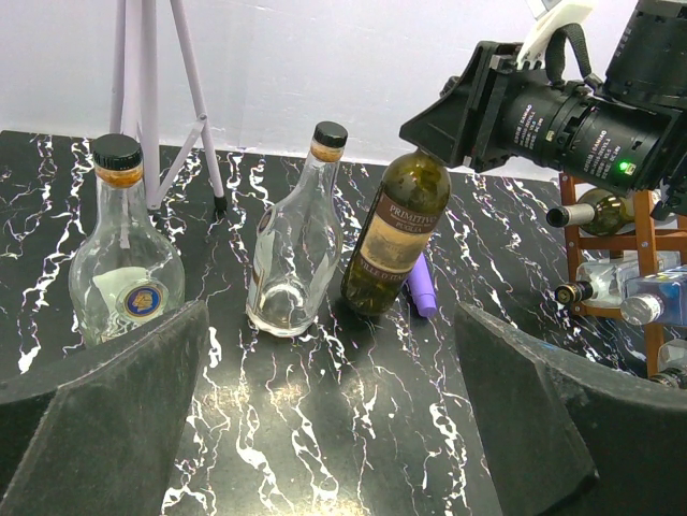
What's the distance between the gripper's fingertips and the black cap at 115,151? About 20.4 centimetres.
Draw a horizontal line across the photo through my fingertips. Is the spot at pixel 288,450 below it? Yes.
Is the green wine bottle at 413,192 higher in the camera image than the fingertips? Yes.
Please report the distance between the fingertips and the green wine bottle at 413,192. It's 29.2 centimetres.
